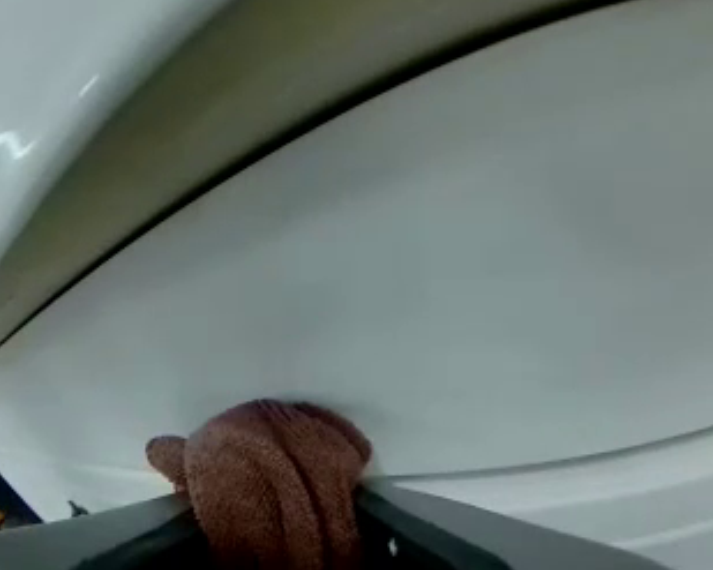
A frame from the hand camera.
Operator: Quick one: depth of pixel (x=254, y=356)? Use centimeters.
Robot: 8.3 cm
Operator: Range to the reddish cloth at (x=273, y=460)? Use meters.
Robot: 0.080 m
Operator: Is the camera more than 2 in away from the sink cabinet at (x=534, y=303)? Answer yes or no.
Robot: Yes
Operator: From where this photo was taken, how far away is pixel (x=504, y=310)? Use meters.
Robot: 0.064 m
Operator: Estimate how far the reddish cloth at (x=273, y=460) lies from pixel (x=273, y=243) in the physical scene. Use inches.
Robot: 2.2 in
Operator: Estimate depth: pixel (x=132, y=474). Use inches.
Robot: 5.6 in
